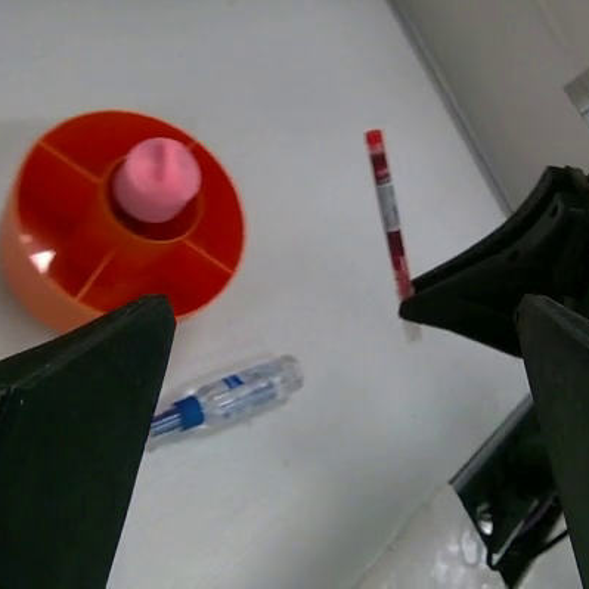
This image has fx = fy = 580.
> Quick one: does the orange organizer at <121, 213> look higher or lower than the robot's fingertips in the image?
higher
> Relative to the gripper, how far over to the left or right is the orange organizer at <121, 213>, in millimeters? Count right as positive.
-139
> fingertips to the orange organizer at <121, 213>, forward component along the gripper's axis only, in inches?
5.8
